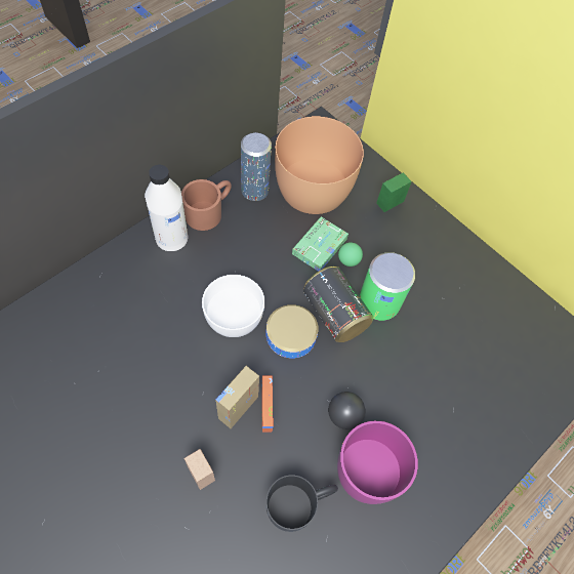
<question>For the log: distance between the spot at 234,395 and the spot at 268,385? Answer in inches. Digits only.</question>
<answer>4</answer>
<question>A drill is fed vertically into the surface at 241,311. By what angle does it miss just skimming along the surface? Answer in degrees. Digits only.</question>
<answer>90</answer>
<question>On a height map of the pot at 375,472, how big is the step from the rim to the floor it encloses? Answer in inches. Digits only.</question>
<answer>3</answer>
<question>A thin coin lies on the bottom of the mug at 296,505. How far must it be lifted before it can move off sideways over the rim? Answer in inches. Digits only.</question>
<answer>2</answer>
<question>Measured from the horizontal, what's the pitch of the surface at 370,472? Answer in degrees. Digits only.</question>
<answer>0</answer>
